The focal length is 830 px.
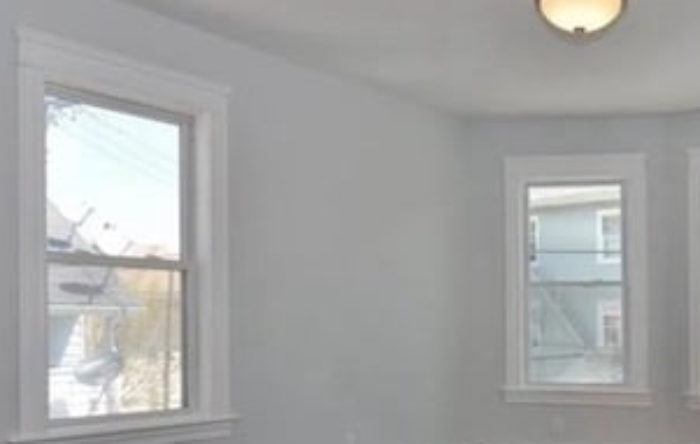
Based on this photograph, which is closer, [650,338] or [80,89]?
[80,89]

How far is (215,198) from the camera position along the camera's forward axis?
14.6ft

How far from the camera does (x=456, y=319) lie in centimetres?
594

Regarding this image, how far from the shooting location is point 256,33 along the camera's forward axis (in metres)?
4.48

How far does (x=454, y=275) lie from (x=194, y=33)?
2507 mm

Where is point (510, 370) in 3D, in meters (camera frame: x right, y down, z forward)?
(1.17, 1.08, 5.86)

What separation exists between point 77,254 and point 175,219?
1.90 feet

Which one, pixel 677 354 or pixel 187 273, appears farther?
pixel 677 354

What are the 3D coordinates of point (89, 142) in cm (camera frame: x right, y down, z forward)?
(-117, -35, 409)

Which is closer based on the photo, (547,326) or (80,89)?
(80,89)

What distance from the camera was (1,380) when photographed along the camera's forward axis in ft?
11.8

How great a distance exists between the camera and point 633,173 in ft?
18.9

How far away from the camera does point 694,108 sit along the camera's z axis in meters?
5.52

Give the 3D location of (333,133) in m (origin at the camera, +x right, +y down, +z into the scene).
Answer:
(-0.08, -0.52, 5.16)

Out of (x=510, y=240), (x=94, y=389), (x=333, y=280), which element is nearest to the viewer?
(x=94, y=389)

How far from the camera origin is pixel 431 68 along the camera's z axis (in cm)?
494

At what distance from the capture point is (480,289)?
6.02 meters

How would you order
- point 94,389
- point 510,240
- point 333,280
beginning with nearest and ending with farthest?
point 94,389
point 333,280
point 510,240

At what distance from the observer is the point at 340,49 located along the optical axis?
15.4ft

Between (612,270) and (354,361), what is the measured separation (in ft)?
6.70

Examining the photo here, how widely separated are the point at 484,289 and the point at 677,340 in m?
1.43

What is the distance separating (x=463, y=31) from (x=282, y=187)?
52.8 inches

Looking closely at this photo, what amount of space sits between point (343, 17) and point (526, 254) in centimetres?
252
